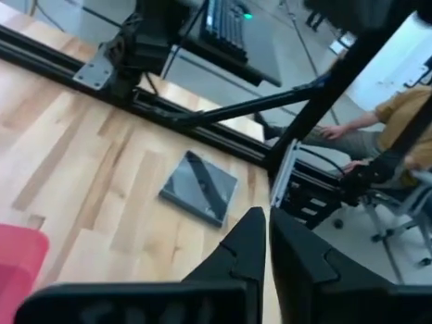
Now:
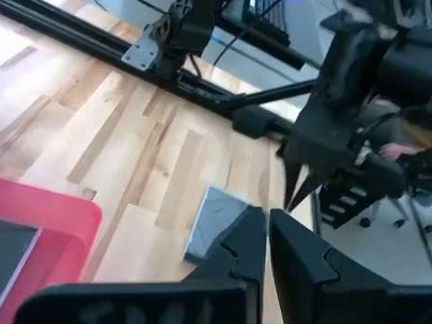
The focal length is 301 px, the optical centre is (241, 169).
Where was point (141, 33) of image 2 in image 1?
[95, 52]
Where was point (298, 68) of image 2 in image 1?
[257, 85]
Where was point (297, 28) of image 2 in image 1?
[254, 45]
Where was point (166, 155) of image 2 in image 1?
[122, 176]
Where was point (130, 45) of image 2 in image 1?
[83, 64]
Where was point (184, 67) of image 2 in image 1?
[140, 85]
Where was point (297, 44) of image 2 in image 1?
[254, 62]
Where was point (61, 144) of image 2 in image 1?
[5, 170]
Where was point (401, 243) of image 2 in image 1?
[365, 247]
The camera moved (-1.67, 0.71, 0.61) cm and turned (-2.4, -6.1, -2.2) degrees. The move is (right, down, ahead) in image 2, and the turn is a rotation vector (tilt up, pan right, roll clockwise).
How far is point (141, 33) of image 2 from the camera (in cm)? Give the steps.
In image 1: (95, 52)
Lens distortion: small
Corrected for the turn = (95, 52) rotated by (2.4, 6.1, 2.2) degrees = (135, 38)
Disparity in x = 135 - 141 = -6 px, too small to triangulate
Depth by eye ≈ 68.2 cm
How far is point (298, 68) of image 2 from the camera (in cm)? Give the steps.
In image 1: (257, 85)
Lens distortion: small
Corrected for the turn = (257, 85) rotated by (2.4, 6.1, 2.2) degrees = (293, 71)
Disparity in x = 293 - 298 = -5 px, too small to triangulate
Depth by eye ≈ 92.6 cm
